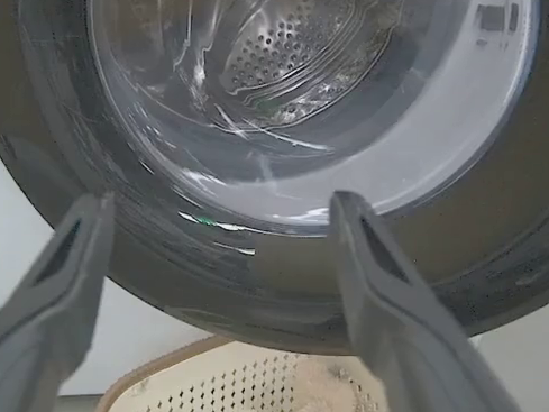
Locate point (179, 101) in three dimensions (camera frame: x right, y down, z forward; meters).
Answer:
(-0.091, -0.097, 0.508)

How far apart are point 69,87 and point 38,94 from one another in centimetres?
2.5

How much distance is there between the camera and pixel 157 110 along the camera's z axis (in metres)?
0.501

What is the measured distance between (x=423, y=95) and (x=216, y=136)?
20.1cm

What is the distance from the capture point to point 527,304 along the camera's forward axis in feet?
1.361

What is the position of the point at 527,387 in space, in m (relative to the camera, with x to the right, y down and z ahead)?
(0.347, 0.252, 0.793)

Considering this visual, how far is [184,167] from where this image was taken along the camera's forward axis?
512 mm

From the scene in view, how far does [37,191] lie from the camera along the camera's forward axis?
46.1 cm

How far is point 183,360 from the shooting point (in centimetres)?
57.3

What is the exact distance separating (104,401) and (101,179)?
0.699ft

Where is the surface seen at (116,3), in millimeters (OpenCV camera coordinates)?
(-131, -166, 437)

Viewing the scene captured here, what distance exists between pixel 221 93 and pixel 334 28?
121mm

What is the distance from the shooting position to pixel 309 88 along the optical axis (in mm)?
532

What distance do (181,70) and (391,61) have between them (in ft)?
0.651

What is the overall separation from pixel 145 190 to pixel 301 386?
30.8 centimetres

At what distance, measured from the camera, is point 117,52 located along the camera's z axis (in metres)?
0.458

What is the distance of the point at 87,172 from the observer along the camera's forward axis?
18.05 inches

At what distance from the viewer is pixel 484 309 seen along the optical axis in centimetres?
42.0
